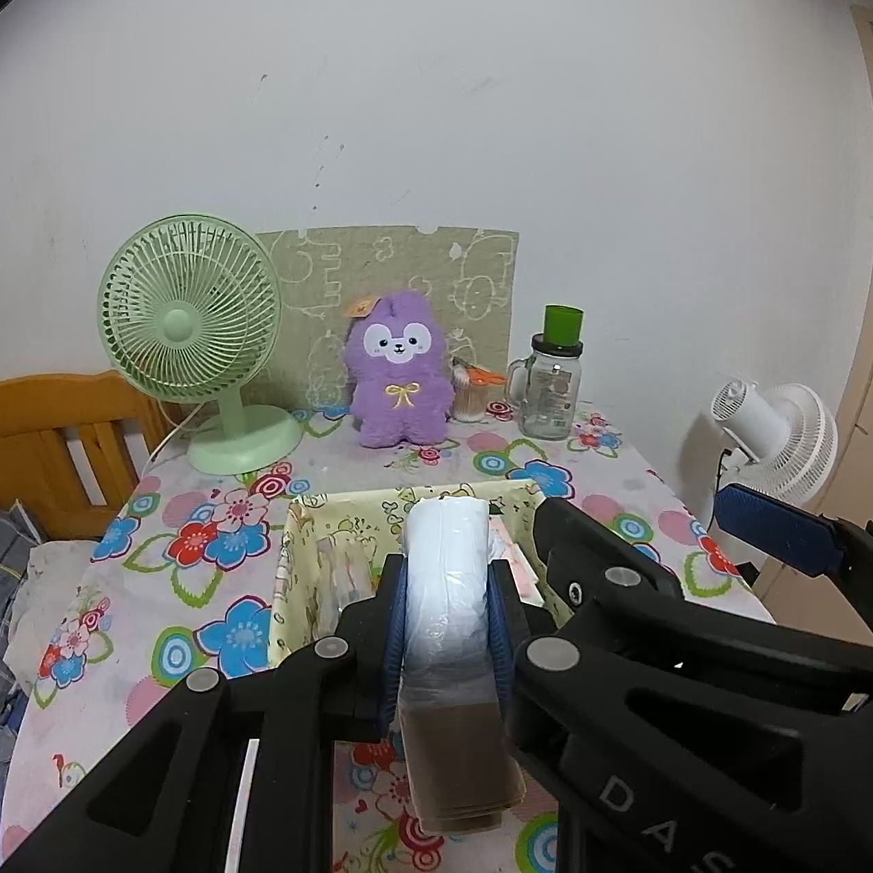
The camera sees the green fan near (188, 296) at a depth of 34.0 cm.
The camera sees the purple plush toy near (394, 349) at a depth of 54.4 cm.
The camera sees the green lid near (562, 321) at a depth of 51.7 cm.
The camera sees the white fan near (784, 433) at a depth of 61.0 cm.
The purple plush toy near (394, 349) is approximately 12.1 cm in width.
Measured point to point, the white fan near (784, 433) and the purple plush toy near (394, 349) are 71.9 cm apart.
